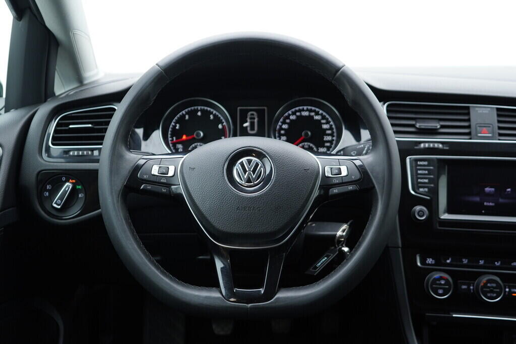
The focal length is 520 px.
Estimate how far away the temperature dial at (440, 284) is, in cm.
78.5
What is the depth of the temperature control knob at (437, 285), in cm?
78.5
